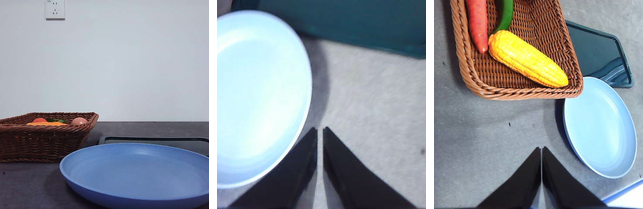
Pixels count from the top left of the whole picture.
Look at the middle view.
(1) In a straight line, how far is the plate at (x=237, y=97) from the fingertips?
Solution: Close to 22.5 cm.
